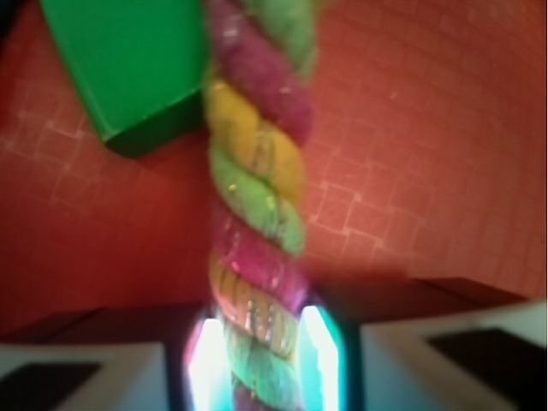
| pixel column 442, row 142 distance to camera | 67 millimeters |
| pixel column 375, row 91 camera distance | 67 millimeters |
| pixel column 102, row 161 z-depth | 63 millimeters |
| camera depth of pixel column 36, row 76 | 62 millimeters |
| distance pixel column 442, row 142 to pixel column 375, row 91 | 21 millimeters |
